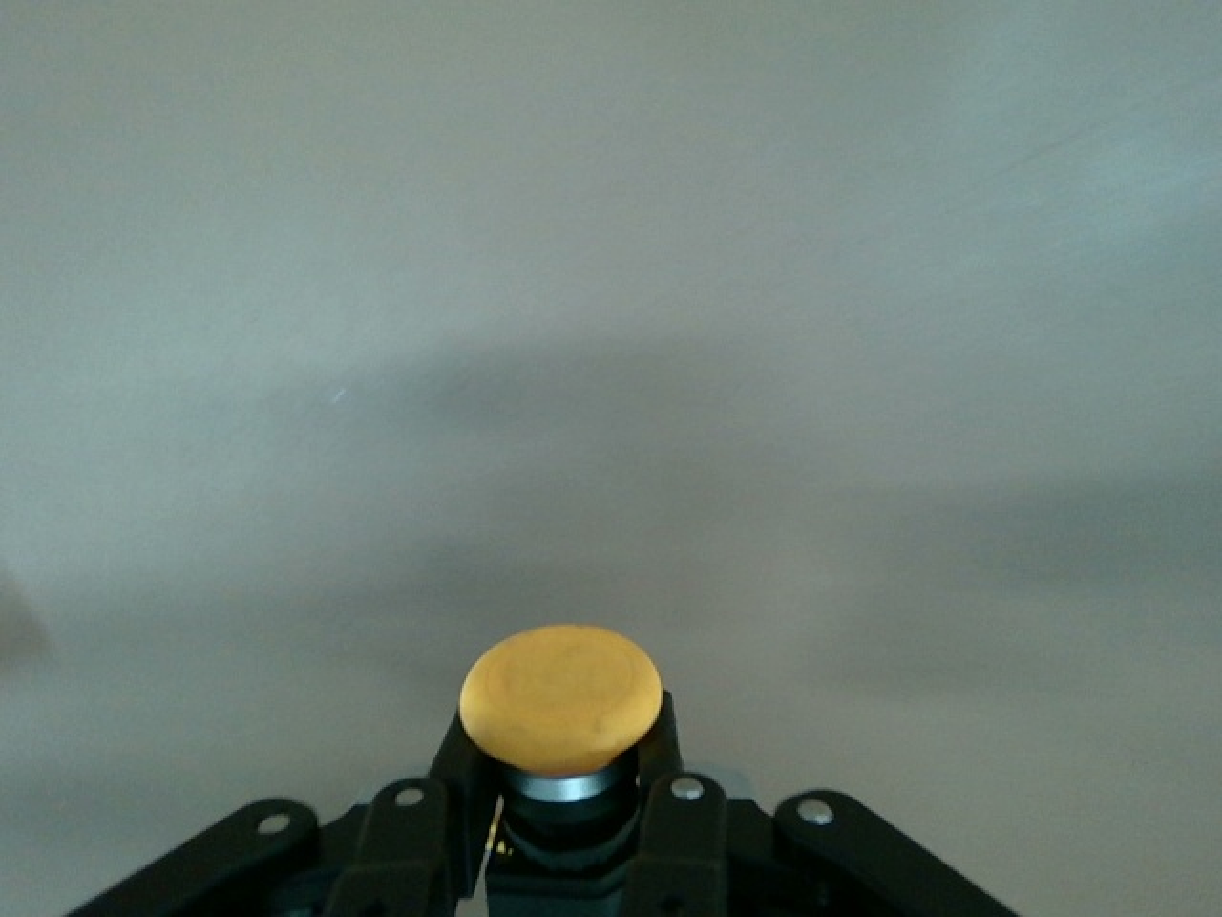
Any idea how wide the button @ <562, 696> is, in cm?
4 cm

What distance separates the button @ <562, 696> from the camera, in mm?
135 mm

